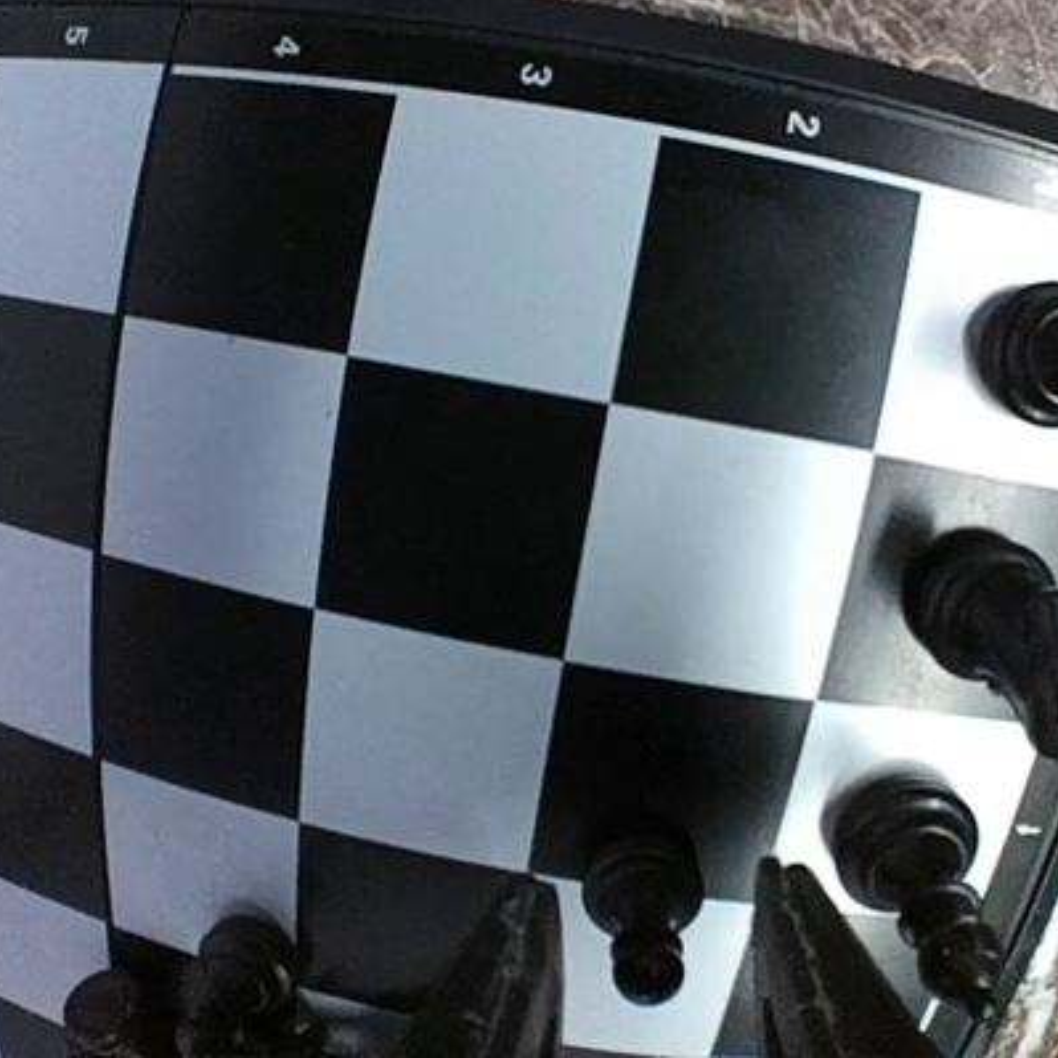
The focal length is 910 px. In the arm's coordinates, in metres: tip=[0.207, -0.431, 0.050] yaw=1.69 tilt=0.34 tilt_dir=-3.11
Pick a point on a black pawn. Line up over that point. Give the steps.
Black pawn: at (645, 879)
Where the gripper would land: (656, 861)
Error right in the picture ≈ -0.001 m
Error up in the picture ≈ -0.002 m
Picture right, in the arm's axes = (cos(yaw), sin(yaw)) = (cos(1.69), sin(1.69)) = (-0.119, 0.993)
Picture up, in the arm's axes = (-sin(yaw), cos(yaw)) = (-0.993, -0.119)
Move = error right * picture right + error up * picture up = -0.001 * (-0.119, 0.993) + (-0.002) * (-0.993, -0.119) = (0.002, -0.001) m
New position = tip + move = (0.207, -0.431) + (0.002, -0.001) = (0.209, -0.432) m
Length of the move = sqrt(0.002^2 + (-0.001)^2) = 0.002 m
Lined up before the move (within 0.02 m)? 0.002 < 0.02, so yes
